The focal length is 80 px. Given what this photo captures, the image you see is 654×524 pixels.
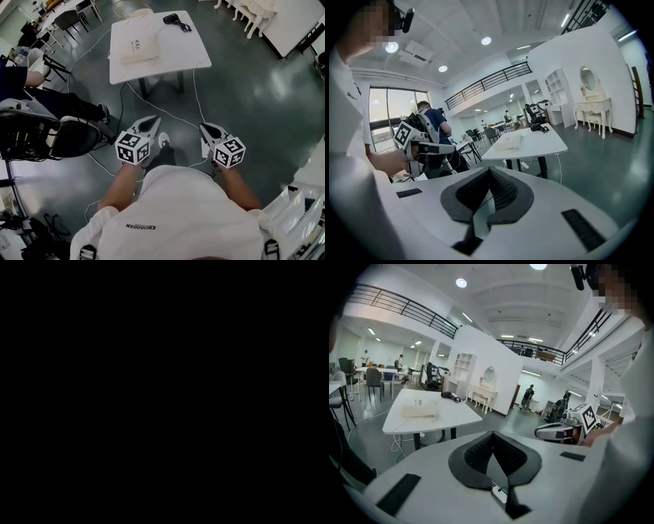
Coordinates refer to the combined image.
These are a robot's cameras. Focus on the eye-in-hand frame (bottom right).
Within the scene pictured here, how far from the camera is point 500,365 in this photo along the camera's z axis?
272.4 centimetres

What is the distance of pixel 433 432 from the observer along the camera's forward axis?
3.517 feet

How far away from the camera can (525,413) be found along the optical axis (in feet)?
12.459

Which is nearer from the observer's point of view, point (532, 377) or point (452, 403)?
point (452, 403)

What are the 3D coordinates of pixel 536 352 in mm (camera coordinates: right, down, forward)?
(2497, -2331, 3613)

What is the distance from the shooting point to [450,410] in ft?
2.081

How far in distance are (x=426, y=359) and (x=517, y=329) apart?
32.209ft

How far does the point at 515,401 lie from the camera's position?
5.154 m

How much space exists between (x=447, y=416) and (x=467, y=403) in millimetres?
2376

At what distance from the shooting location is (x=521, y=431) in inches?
80.19

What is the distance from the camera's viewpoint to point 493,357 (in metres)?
2.818

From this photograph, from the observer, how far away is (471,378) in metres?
3.242

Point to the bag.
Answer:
(419,411)

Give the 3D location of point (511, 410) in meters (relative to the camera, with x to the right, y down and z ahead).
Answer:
(0.948, 0.810, 3.728)

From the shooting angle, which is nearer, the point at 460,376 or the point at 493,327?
the point at 460,376

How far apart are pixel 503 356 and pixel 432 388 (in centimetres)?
302.9

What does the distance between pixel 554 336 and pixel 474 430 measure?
27.224 feet

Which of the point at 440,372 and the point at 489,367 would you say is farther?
the point at 440,372
